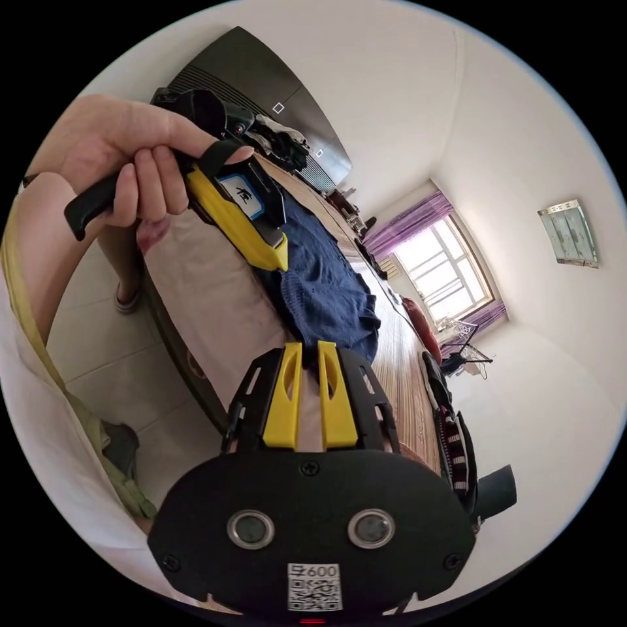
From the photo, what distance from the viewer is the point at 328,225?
1.02m

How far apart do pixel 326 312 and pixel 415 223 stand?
17.126 ft

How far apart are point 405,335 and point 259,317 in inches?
38.83

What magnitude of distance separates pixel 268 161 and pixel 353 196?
2.78 m

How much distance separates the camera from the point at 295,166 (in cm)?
103.5

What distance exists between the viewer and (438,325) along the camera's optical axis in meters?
4.44

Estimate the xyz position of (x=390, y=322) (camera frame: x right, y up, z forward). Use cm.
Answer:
(40.5, -0.9, 92.7)

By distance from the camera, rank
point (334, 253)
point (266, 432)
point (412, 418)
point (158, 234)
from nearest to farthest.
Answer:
point (266, 432) < point (158, 234) < point (412, 418) < point (334, 253)

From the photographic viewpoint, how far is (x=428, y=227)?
156.30 inches

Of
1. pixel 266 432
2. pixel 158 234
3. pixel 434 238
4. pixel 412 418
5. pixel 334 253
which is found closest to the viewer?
pixel 266 432

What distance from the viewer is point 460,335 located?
3.36 metres

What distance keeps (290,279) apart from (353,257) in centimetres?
84.6

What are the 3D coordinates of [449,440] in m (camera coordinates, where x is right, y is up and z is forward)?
(0.539, -0.473, 0.515)

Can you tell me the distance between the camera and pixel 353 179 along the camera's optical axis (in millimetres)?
2496

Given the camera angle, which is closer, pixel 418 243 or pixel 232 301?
pixel 232 301

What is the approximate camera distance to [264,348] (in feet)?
0.89

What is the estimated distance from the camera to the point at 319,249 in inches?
23.35

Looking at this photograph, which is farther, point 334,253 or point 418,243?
point 418,243

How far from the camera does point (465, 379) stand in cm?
315.1

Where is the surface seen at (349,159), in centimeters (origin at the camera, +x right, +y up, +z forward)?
(49.7, 224.4, 193.7)

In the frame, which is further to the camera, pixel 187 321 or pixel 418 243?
pixel 418 243

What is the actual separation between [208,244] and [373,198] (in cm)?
440.7

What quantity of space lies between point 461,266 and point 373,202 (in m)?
2.99
